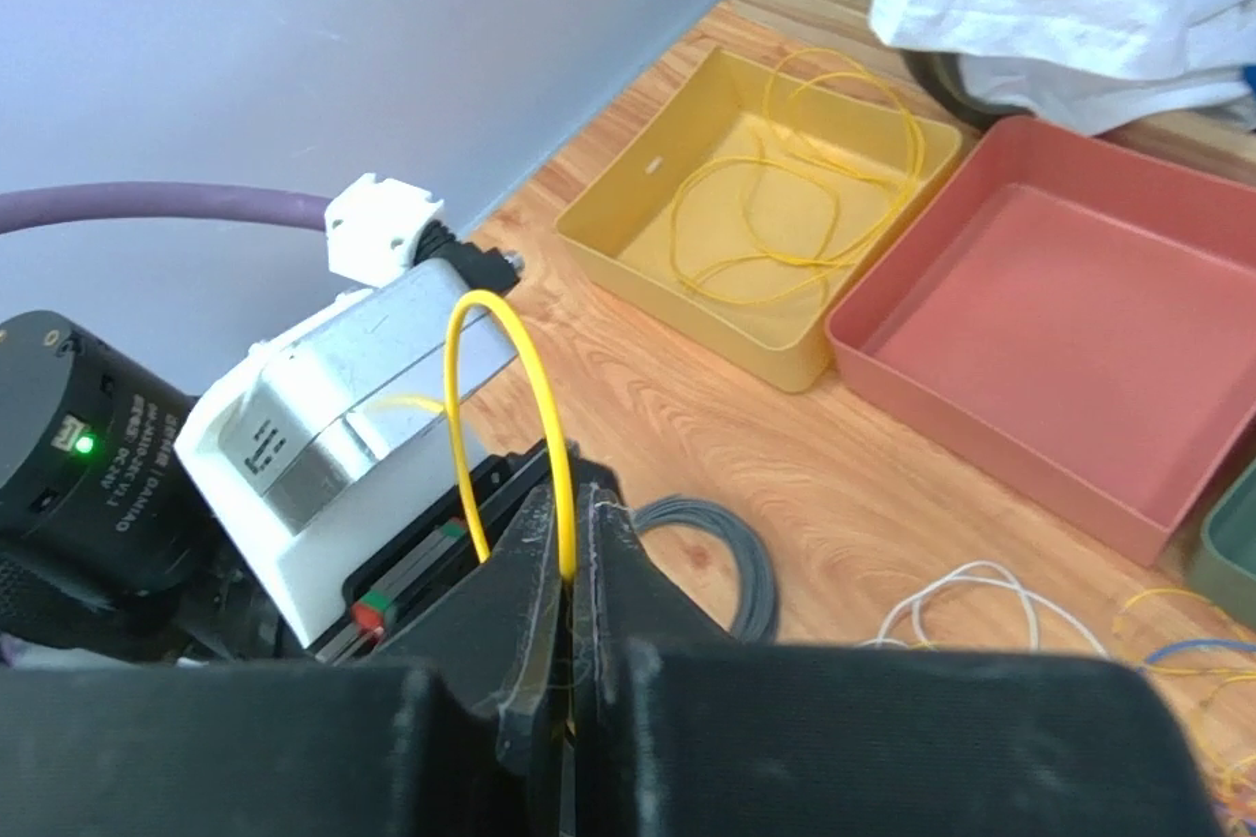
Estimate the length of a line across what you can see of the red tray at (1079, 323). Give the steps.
Physical size ≈ 19.4 cm
Edge pixels: (973, 462), (1194, 172)
Apparent size = sqrt((1194 - 973)^2 + (462 - 172)^2) = 365 px
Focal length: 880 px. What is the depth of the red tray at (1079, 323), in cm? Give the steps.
Distance = focal length * physical size / apparent size = 880 * 19.4 / 365 = 46.8 cm
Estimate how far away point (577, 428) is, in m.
0.601
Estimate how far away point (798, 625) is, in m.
0.484
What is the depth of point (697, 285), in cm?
61.7
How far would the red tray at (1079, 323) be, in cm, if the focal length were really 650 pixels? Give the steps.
Distance = focal length * physical size / apparent size = 650 * 19.4 / 365 = 34.5 cm
